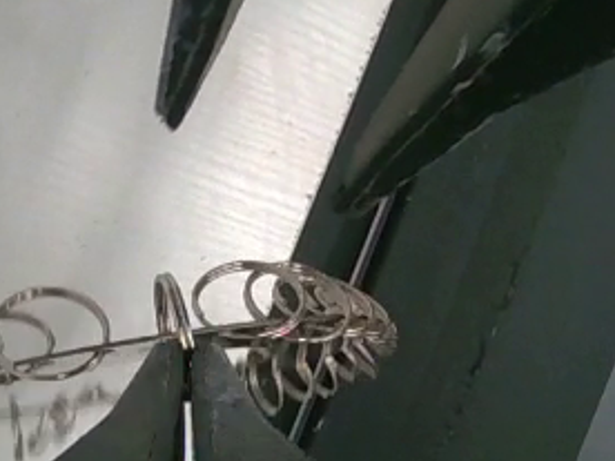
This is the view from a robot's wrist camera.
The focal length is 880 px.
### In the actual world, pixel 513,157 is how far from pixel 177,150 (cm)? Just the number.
15.0

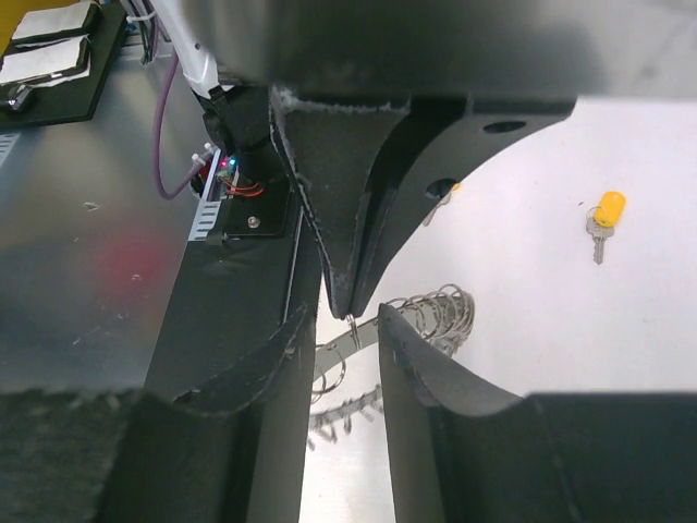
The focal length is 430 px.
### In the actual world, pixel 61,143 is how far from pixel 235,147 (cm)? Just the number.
35.9

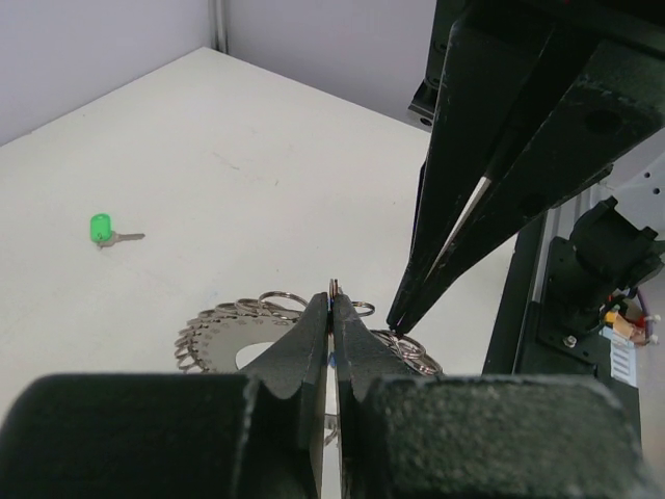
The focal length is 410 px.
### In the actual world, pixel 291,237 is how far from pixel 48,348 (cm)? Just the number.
28.6

